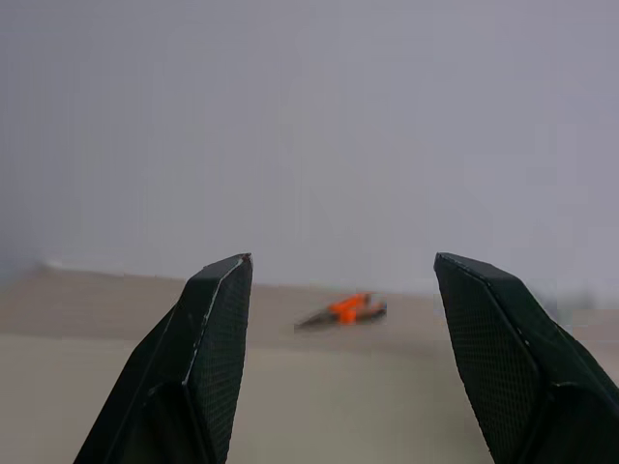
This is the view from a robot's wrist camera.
> From the camera, how far is the spot at pixel (x=542, y=339)?
1) 6.2 centimeters
2) 4.4 centimeters
1
> Estimate the true distance between the spot at pixel (x=486, y=297) and the spot at pixel (x=588, y=376). [centimeters]
2.0 centimeters
> Which one is deeper in the image, the spot at pixel (x=538, y=397) or the spot at pixel (x=235, y=380)?
1) the spot at pixel (x=538, y=397)
2) the spot at pixel (x=235, y=380)
2
> Tell me how far into the scene the spot at pixel (x=509, y=447) sits, measured from the camera.
1) 6.6 centimeters
2) 11.0 centimeters
3) 18.1 centimeters
4) 29.8 centimeters
1
> If you stretched a string from the spot at pixel (x=235, y=380) straight to the spot at pixel (x=509, y=447), how long would it be?
1) 3.1 centimeters
2) 5.3 centimeters
3) 9.1 centimeters
4) 15.4 centimeters
2
